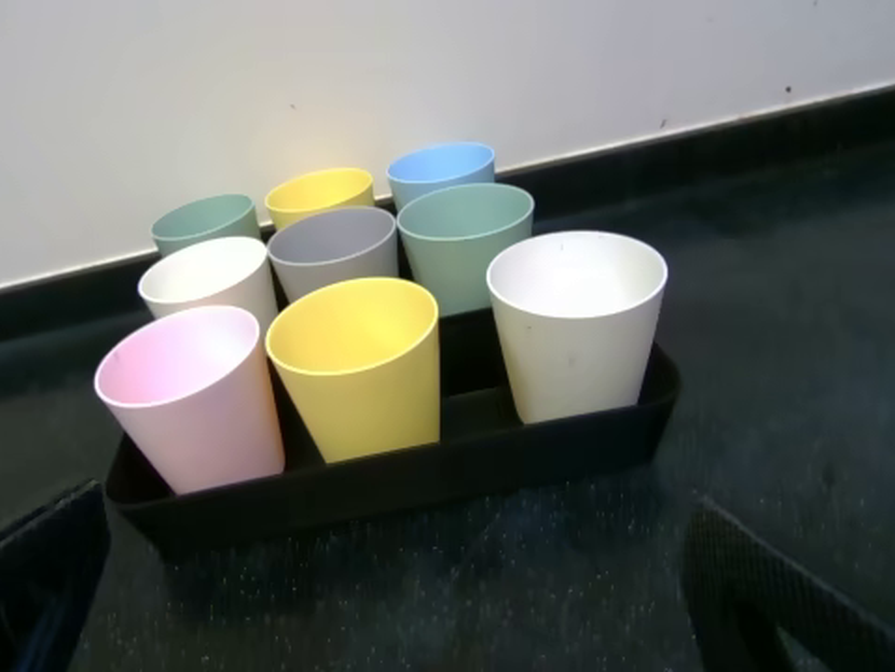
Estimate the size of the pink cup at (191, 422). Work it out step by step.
True size ≈ 8.6 cm
Edges: (168, 315), (205, 487)
Size in pixels = √((205 - 168)² + (487 - 315)²) = 176 px
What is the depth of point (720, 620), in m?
0.087
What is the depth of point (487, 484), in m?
0.280
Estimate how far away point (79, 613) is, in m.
0.092
